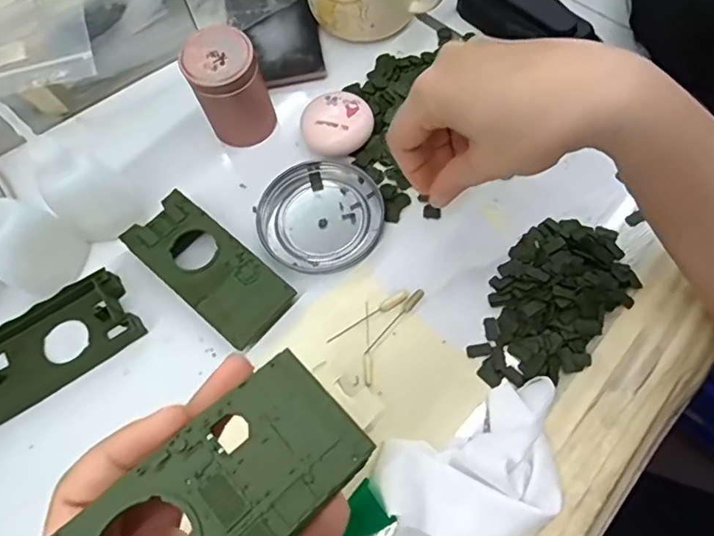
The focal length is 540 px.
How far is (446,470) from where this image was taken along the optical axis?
0.919 feet

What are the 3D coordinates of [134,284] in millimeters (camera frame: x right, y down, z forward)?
(-135, 9, 348)

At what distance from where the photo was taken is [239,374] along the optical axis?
0.193 metres

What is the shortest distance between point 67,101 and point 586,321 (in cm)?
38.3

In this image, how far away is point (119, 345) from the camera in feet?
1.098

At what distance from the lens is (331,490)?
169mm

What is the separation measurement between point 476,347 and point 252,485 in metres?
0.176

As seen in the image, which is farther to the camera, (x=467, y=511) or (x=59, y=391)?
(x=59, y=391)

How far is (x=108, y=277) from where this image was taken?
0.339 metres

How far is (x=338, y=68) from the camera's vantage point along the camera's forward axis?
0.404 m

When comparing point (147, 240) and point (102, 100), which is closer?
point (147, 240)

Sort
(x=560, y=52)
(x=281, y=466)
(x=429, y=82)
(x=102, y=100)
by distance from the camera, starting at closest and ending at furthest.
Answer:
(x=281, y=466) < (x=560, y=52) < (x=429, y=82) < (x=102, y=100)

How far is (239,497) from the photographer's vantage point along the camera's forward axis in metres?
0.165

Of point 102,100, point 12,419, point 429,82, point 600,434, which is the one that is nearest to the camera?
point 429,82

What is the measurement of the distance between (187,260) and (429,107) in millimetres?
171

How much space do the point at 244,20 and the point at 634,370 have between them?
376 mm

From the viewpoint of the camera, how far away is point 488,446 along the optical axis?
0.274 meters

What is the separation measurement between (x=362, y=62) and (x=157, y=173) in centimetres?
16.9

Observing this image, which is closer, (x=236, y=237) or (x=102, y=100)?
(x=236, y=237)

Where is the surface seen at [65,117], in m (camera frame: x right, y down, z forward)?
(-0.210, -0.110, 0.405)

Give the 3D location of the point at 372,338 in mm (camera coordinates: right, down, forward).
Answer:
(10, 41, 320)

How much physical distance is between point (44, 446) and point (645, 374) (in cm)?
33.1

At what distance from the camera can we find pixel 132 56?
40.2 cm
